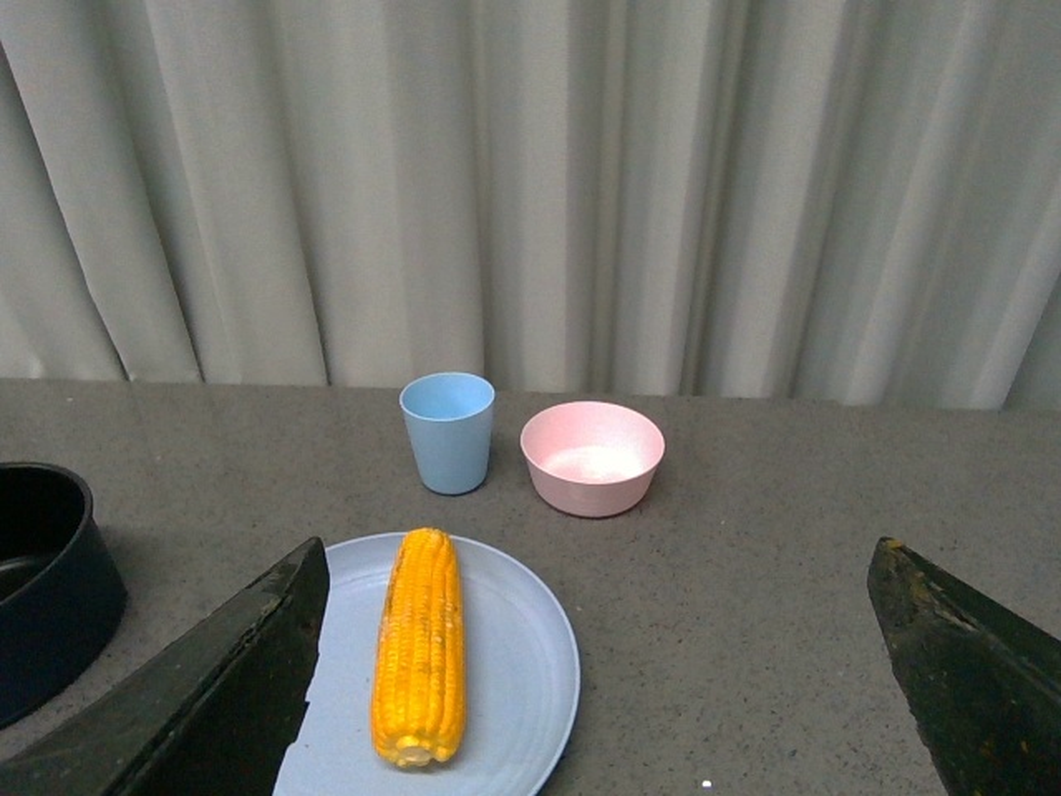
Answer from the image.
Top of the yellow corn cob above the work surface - 2.1 inches.
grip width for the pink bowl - 4.5 inches.
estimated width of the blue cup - 2.6 inches.
